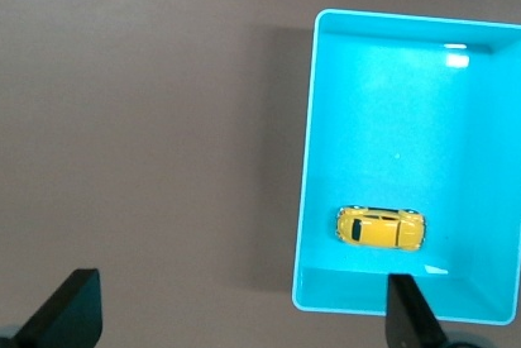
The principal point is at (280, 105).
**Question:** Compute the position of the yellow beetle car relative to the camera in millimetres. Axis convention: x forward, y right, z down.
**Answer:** (584, 139, 148)

